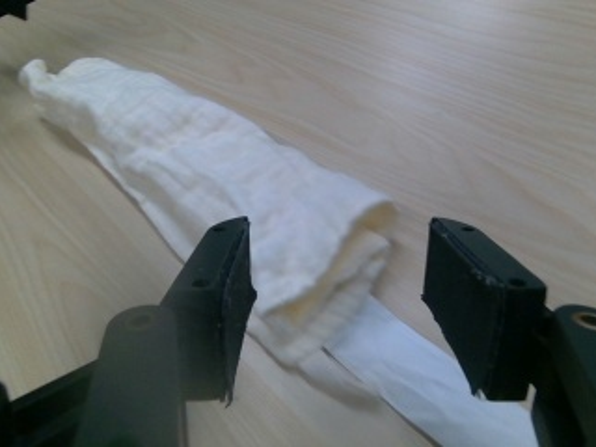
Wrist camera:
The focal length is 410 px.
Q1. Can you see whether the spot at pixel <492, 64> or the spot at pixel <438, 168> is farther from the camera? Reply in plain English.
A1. The spot at pixel <492, 64> is the more distant one.

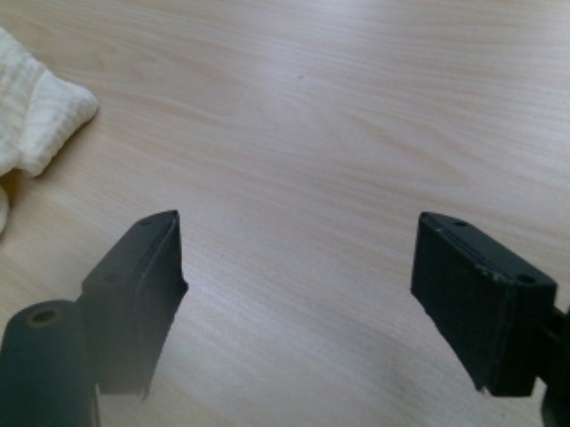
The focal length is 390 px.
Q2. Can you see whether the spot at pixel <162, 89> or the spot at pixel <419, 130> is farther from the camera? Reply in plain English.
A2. The spot at pixel <162, 89> is the more distant one.

